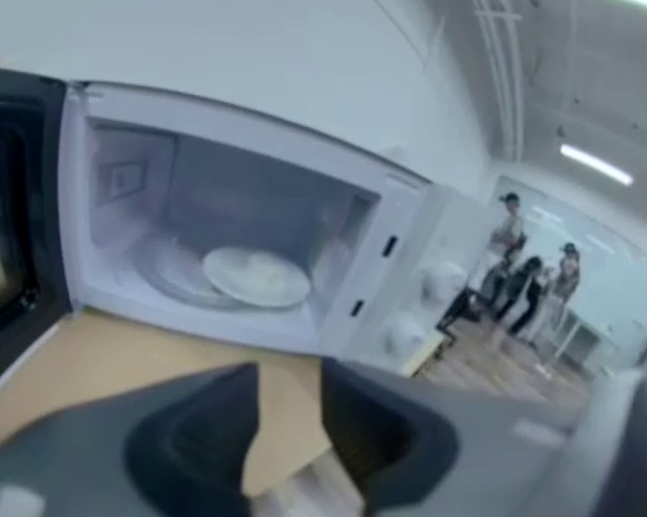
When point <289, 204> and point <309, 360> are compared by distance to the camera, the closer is point <309, 360>.
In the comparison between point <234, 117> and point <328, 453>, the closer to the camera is point <234, 117>.
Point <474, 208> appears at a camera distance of 8.0 inches.
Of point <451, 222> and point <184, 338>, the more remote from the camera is point <184, 338>.
